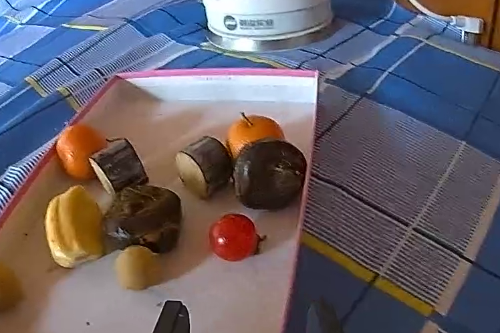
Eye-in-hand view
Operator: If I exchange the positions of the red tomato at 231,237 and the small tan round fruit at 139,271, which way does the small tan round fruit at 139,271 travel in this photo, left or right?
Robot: Right.
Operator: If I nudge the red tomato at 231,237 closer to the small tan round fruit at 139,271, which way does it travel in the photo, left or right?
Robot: Left.
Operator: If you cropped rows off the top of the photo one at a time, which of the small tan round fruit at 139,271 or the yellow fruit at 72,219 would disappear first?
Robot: The yellow fruit.
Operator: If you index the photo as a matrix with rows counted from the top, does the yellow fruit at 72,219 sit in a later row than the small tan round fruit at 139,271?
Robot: No.
